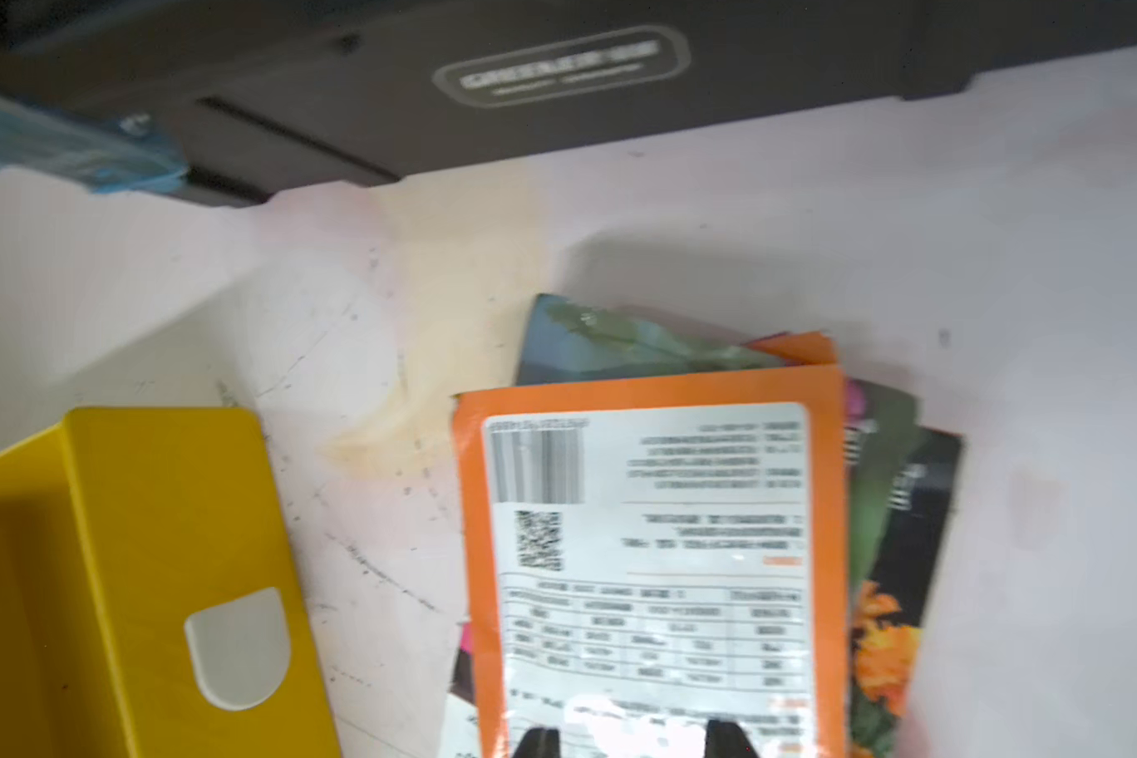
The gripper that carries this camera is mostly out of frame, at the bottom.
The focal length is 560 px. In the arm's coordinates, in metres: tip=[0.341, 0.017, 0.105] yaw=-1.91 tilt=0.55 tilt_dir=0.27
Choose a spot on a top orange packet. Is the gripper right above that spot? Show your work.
Top orange packet: pixel (656, 553)
Where the gripper would land: (705, 628)
Gap right in the image ≈ -0.014 m
Gap up in the image ≈ 0.018 m
Image right, in the arm's axes = (cos(yaw), sin(yaw)) = (cos(-1.91), sin(-1.91)) = (-0.333, -0.943)
Image up, in the arm's axes = (-sin(yaw), cos(yaw)) = (0.943, -0.333)
Move = gap right × image right + gap up × image up = -0.014 × (-0.333, -0.943) + 0.018 × (0.943, -0.333) = (0.022, 0.007) m
Goal = tip + move = (0.341, 0.017) + (0.022, 0.007) = (0.363, 0.024) m
Length of the move = √(0.022² + 0.007²) = 0.023 m
Lined up (within 0.02 m)? 0.023 ≥ 0.02, so no
